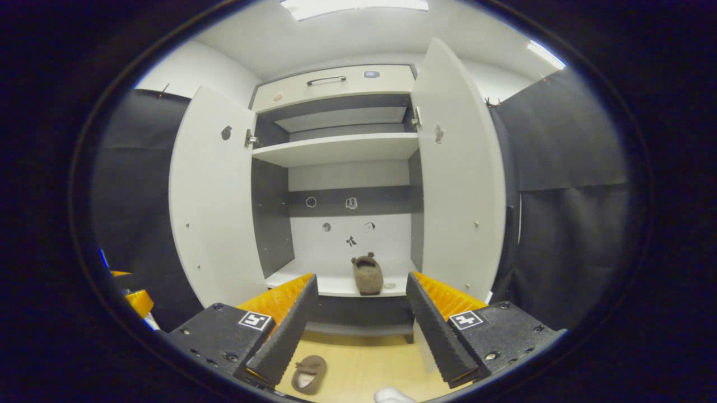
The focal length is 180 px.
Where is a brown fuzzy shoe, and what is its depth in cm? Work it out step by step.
Location: (367, 269)
Opposite edges: (354, 279), (381, 270)
Span in pixels = √((381 − 354)² + (279 − 270)²) = 28 px
Actual span ≈ 6.8 cm
Distance = focal length × actual span / span in pixels = 180 × 6.8 / 28 = 43.7 cm
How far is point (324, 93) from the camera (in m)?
0.40
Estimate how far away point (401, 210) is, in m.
0.67
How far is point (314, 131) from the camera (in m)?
0.67
